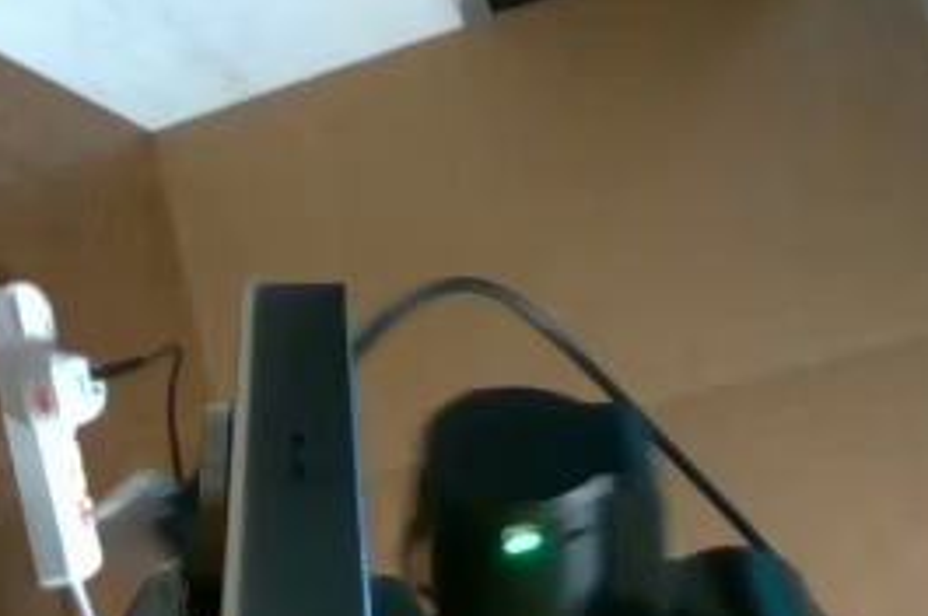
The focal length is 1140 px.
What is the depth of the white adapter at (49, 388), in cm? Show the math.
Physical size ~ 20.6 cm
Endpoints: (27, 284), (89, 575)
Size in pixels = sqrt((89 - 27)**2 + (575 - 284)**2) = 298 px
Depth = focal length * physical size / size in pixels = 1140 * 20.6 / 298 = 78.8 cm
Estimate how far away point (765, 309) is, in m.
1.048
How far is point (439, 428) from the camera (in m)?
0.343
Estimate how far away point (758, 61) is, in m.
1.078
